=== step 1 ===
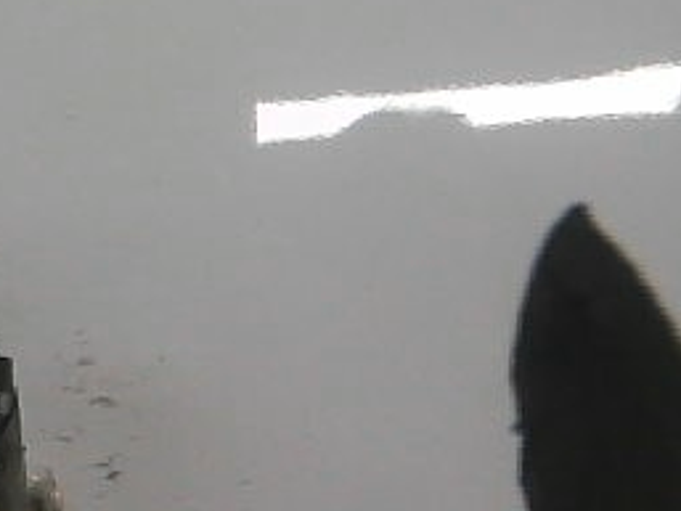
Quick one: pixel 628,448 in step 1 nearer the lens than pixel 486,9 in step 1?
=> yes
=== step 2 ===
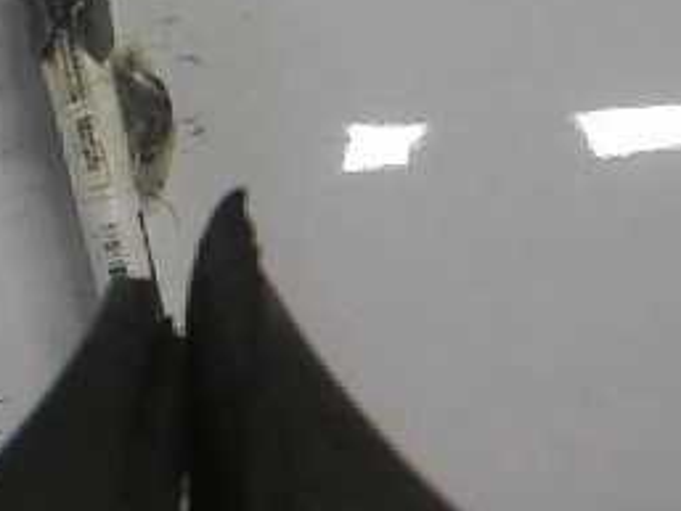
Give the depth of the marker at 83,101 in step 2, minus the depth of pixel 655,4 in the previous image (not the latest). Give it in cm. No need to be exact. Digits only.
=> -6
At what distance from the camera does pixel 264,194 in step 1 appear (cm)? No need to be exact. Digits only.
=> 35
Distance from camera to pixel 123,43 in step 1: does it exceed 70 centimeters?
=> no
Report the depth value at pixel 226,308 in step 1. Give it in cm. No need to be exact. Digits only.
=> 35
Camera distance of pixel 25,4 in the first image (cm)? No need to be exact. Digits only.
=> 34
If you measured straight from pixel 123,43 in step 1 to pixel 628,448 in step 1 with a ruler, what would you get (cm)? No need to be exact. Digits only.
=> 26
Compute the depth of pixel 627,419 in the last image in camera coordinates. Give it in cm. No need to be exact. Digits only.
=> 33
